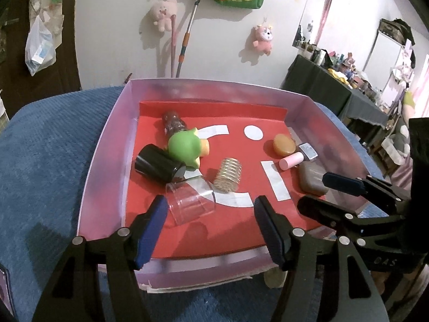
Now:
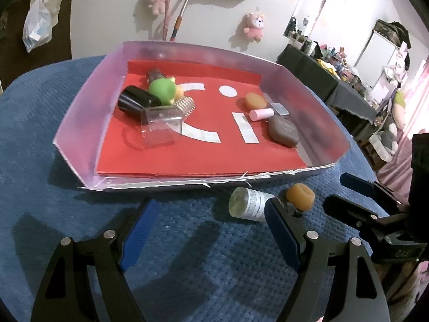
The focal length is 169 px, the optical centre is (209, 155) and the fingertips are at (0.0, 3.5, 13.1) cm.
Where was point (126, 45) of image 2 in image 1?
[135, 84]
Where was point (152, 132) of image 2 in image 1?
[181, 205]
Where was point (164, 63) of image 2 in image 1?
[181, 103]
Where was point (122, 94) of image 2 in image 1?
[139, 155]
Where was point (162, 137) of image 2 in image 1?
[192, 209]
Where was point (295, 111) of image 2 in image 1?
[322, 148]
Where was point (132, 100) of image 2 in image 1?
[153, 166]
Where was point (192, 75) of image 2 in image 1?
[213, 116]
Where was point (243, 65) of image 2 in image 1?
[266, 99]
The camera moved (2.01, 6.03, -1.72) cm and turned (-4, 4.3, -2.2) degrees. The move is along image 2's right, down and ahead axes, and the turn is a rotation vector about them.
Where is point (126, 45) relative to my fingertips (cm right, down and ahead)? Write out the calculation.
Same point in image 1: (135, 84)
Lens distortion: too large to triangulate
Depth by eye ≈ 20.2 cm
Right of the camera ≈ -13.2 cm
Down from the camera ≈ -17.4 cm
Offset = (right, down, depth) − fingertips = (-13.2, -17.4, 20.2) − (0.0, 3.5, 13.1) = (-13.2, -20.9, 7.1) cm
Is that point where the fingertips would close? no
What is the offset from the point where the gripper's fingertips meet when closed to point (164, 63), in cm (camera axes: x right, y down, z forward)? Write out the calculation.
Same point in image 1: (181, 103)
Lens distortion: too large to triangulate
Depth by eye ≈ 24.4 cm
Right of the camera ≈ -7.5 cm
Down from the camera ≈ -15.3 cm
Offset = (right, down, depth) − fingertips = (-7.5, -15.3, 24.4) − (0.0, 3.5, 13.1) = (-7.5, -18.8, 11.3) cm
Is that point where the fingertips would close? no
